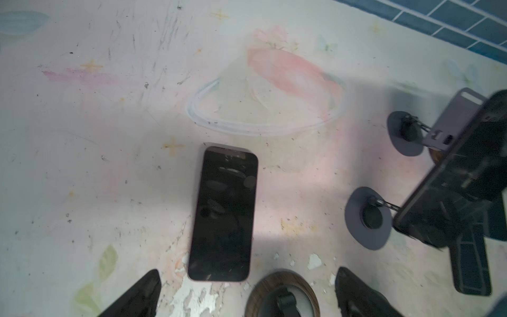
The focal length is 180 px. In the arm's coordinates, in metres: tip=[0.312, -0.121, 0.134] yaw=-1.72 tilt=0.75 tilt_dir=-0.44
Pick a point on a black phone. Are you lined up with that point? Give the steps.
Black phone: pixel (219, 260)
Where the gripper would land if it went straight down: (218, 246)
Gap right in the image ≈ 0.002 m
Gap up in the image ≈ -0.014 m
Image right, in the arm's axes = (cos(yaw), sin(yaw)) = (cos(-1.72), sin(-1.72)) = (-0.149, -0.989)
Image up, in the arm's axes = (-sin(yaw), cos(yaw)) = (0.989, -0.149)
Move = gap right × image right + gap up × image up = 0.002 × (-0.149, -0.989) + (-0.014) × (0.989, -0.149) = (-0.014, 0.000) m
Goal = tip + move = (0.312, -0.121) + (-0.014, 0.000) = (0.298, -0.121) m
Distance to move = √((-0.014)² + 0.000²) = 0.014 m
Lined up (within 0.02 m)? 0.014 < 0.02, so yes
